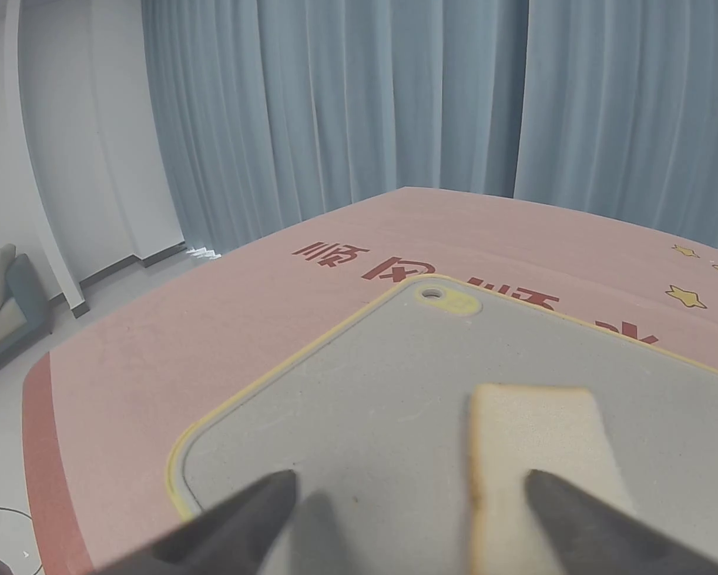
Operator: Estimate how far from the lens the point at 591,186 is. Round it.
Robot: Approximately 69cm
Operator: Please tell me the depth of the point at 433,186 as seen from the camera. Round it.
Robot: Approximately 103cm
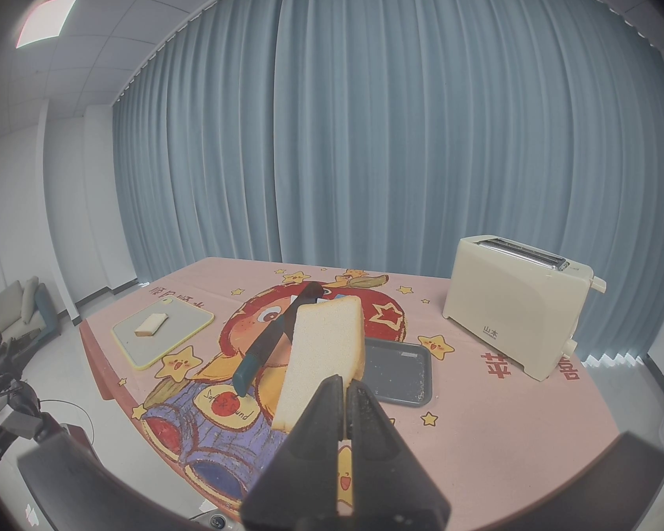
Operator: Estimate how far from the lens the toaster at 519,300 is. Round it.
Robot: Approximately 21cm
Operator: Please tell me the depth of the slice at 322,353 as seen from the camera. Round it.
Robot: Approximately 10cm
